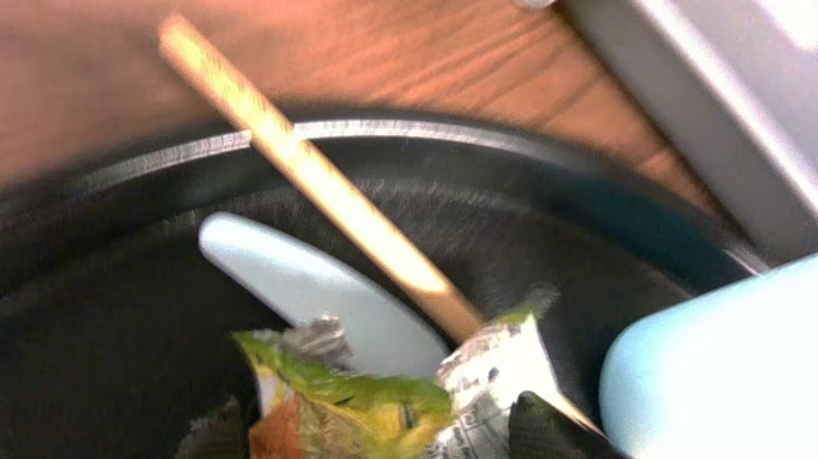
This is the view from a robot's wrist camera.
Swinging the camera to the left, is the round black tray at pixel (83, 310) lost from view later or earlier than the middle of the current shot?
later
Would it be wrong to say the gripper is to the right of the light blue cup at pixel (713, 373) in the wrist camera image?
yes
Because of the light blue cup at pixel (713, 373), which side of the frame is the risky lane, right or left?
right
